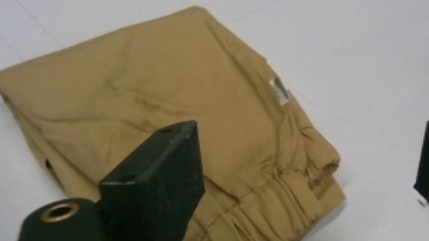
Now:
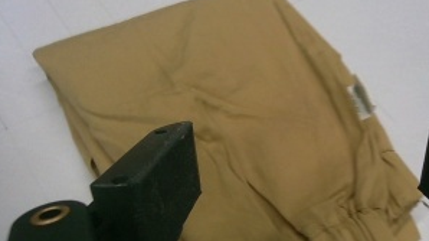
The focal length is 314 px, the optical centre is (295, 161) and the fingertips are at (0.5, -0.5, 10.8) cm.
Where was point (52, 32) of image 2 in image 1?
[6, 60]
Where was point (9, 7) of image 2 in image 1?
out of view
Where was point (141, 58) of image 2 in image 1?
[87, 72]
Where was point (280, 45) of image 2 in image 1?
[212, 55]
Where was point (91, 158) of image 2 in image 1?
[45, 158]
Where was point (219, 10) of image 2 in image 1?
[156, 32]
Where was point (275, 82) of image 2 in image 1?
[209, 85]
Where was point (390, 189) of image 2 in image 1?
[308, 155]
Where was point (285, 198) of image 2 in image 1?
[218, 171]
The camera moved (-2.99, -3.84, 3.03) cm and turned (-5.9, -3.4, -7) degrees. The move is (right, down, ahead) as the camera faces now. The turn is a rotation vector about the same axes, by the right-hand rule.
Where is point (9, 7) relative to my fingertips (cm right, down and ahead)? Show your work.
In image 1: out of view, so can't triangulate
Depth by eye: about 21.7 cm
Right of the camera = (x - centre x) * depth / focal length = (9 - 295) * 21.7 / 314 = -19.8 cm
Down from the camera = (y - centre y) * depth / focal length = (7 - 161) * 21.7 / 314 = -10.6 cm
Offset = (right, down, depth) - fingertips = (-19.8, -10.6, 21.7) - (0.5, -0.5, 10.8) = (-20.3, -10.1, 10.9) cm
Would closing now pinch that exact spot? no
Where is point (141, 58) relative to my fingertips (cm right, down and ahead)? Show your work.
In image 1: (87, 72)
Lens distortion: small
Corrected for the turn = (87, 72) rotated by (5.9, 3.4, 7) degrees = (120, 16)
Disparity in y = 16 - 58 = -42 px
Pixels from centre = 16 - 161 = -145 px
Depth = (focal length * move down - pixels from centre * move ahead) / disparity = (314 * (-3.84) - (-145) * 3.03) / (-42) = (-1205.76 - (-439.35)) / (-42) = -766.41 / (-42) = 18.2 cm
Right of the camera = (x - centre x) * depth / focal length = (141 - 295) * 18.2 / 314 = -8.9 cm
Down from the camera = (y - centre y) * depth / focal length = (58 - 161) * 18.2 / 314 = -6.0 cm
Offset = (right, down, depth) - fingertips = (-8.9, -6.0, 18.2) - (0.5, -0.5, 10.8) = (-9.4, -5.5, 7.4) cm
Would closing now pinch that exact spot? no
